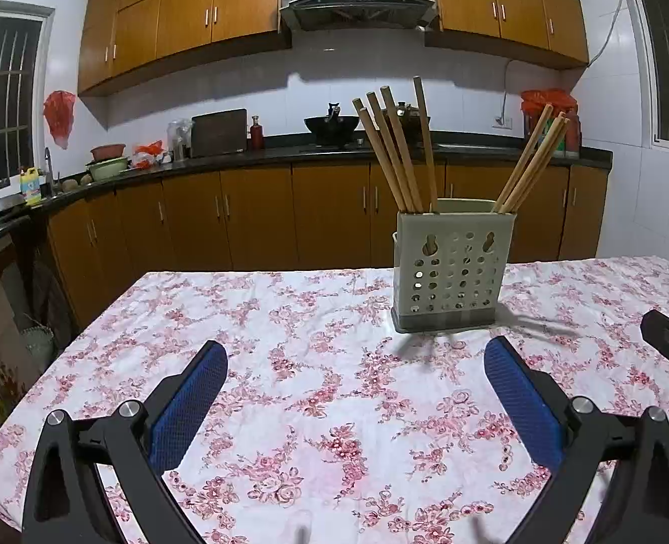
How far away does the pale green perforated utensil holder at x=449, y=270 sit from the point where this was shot? Measure in cm.
around 33 cm
Depth reading at the surface at x=475, y=65? Measure in cm.
around 162 cm
What's the distance to the dark counter at x=256, y=155 from the camera position? Measure in cm.
around 156 cm
Where along the depth axis is the surface at x=414, y=153, counting from the camera? Measure in cm.
around 139 cm
How far does the pale green perforated utensil holder at x=449, y=270 sit from the dark counter at x=256, y=155? Measure in cm.
around 149 cm
How far back from the lens is the flowered tablecloth at x=337, y=409? Measure in cm.
around 26 cm
Work out how far the surface at x=224, y=227 is from the camera's viewpoint. Measure in cm.
around 159 cm
The surface at x=342, y=96 — depth? Measure in cm.
around 179 cm
